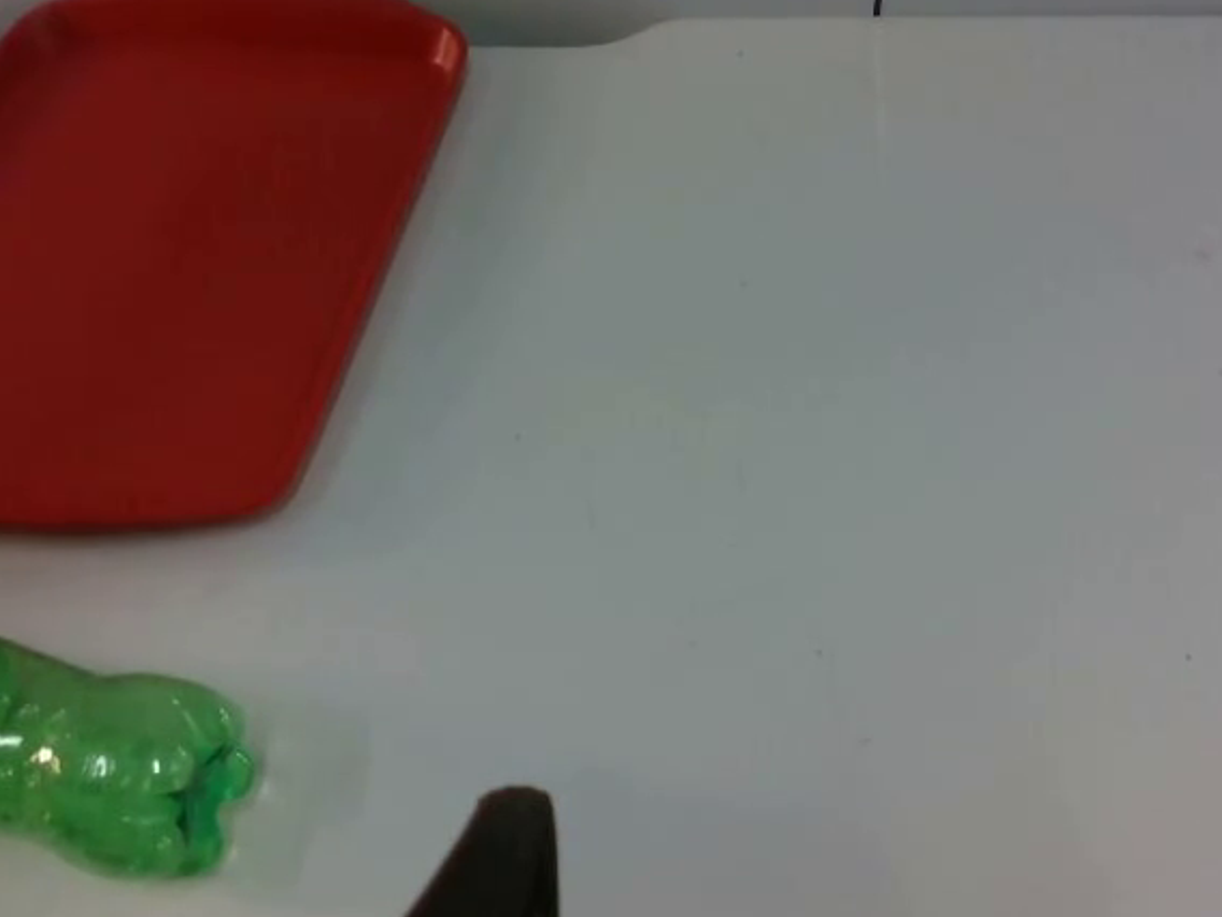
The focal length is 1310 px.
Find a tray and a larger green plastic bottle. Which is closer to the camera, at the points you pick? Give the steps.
Tray: at (177, 168), depth ~ 65.3 cm
Larger green plastic bottle: at (115, 769), depth ~ 38.9 cm
Depths: 38.9 < 65.3
Closer to the camera: larger green plastic bottle
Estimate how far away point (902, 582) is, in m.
0.476
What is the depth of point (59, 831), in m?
0.394
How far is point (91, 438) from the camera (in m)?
0.537
